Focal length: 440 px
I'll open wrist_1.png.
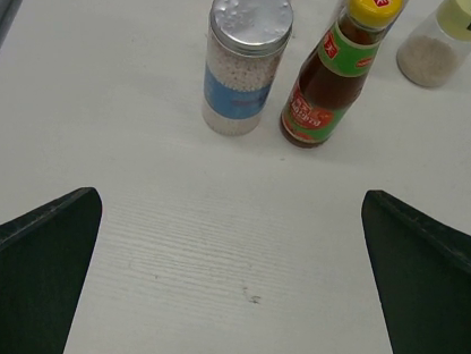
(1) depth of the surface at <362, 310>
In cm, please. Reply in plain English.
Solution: About 38.1 cm.
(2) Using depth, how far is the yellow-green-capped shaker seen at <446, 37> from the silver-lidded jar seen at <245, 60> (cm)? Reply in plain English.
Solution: Straight line: 22.0 cm.
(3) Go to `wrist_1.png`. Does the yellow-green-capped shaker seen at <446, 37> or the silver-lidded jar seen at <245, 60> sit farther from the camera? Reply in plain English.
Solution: Farther: the yellow-green-capped shaker
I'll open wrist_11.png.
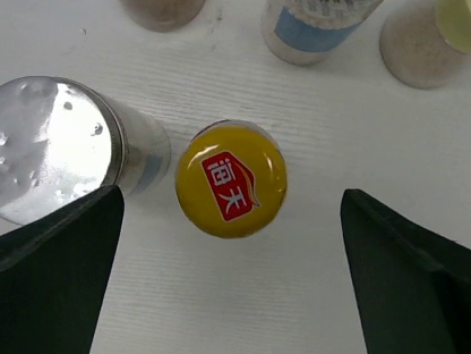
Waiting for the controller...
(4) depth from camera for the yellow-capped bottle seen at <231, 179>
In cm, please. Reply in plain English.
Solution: The yellow-capped bottle seen at <231, 179> sits about 12.3 cm away.
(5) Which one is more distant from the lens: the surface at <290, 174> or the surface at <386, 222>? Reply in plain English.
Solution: The surface at <290, 174> is more distant.
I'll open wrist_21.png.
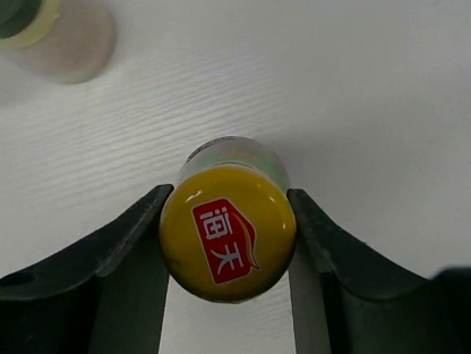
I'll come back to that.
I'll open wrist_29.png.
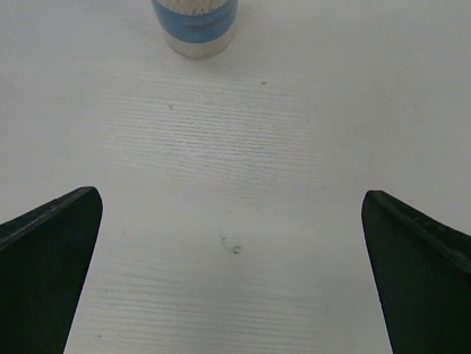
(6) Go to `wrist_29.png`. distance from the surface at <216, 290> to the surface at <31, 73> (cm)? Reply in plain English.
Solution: approx 21.8 cm
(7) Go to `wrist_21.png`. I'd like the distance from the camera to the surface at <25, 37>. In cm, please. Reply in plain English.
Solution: Around 20.0 cm.
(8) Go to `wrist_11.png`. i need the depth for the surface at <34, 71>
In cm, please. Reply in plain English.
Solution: Roughly 30.7 cm.
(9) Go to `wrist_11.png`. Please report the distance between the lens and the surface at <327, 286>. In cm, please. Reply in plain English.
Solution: It's roughly 31.3 cm from the lens.
